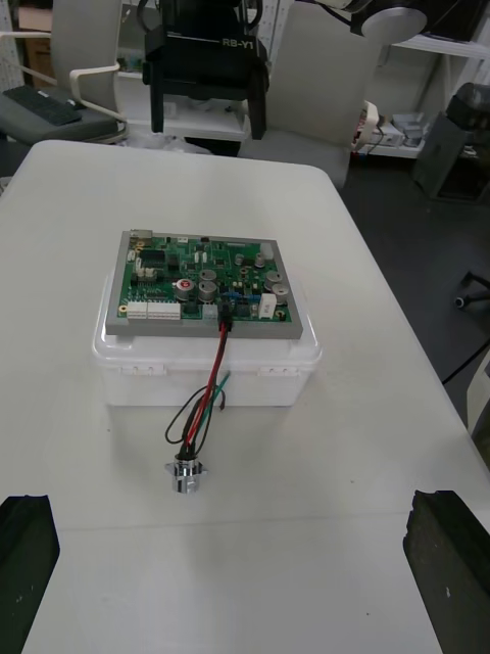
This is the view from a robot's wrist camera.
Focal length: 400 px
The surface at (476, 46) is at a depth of 231 centimeters.
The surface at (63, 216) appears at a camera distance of 74 centimeters.
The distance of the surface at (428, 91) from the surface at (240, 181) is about 256 centimeters.
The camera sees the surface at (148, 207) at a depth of 80 centimeters.
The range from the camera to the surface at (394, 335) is 65 centimeters.
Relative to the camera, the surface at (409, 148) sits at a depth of 263 centimeters.
